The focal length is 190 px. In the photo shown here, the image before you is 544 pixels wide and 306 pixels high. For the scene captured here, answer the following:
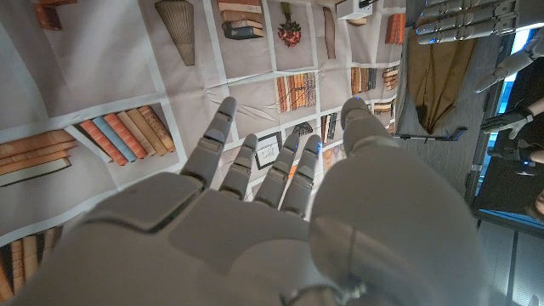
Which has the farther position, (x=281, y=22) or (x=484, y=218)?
(x=484, y=218)

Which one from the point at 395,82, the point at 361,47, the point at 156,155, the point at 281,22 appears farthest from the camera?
the point at 395,82

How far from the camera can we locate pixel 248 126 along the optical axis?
56.4 centimetres

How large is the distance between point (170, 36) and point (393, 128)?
1.17m

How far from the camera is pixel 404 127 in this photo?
5.764 ft

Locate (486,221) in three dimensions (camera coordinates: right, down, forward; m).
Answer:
(1.591, 0.431, 1.425)

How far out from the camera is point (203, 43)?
1.467 ft

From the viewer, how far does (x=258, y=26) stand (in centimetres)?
52.0

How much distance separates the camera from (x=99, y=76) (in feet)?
1.16

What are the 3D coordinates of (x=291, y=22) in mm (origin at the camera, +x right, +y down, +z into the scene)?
(48, -389, 581)

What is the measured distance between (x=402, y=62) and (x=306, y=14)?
1.33m

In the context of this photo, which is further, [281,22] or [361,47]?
[361,47]

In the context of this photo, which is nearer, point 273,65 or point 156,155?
point 156,155

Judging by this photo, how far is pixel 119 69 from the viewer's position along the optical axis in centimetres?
36.9

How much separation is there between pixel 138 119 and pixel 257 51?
1.124ft

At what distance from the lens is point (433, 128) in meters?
1.57

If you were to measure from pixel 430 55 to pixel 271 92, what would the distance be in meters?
1.53

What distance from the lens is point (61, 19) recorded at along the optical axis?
0.31m

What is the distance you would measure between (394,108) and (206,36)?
1063 mm

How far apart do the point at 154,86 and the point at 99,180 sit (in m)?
0.21

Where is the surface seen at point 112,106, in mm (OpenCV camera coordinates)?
(-323, -97, 375)

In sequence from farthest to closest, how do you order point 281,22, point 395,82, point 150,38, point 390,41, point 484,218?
point 484,218 > point 395,82 > point 390,41 > point 281,22 > point 150,38

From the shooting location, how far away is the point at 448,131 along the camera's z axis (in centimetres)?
154.5
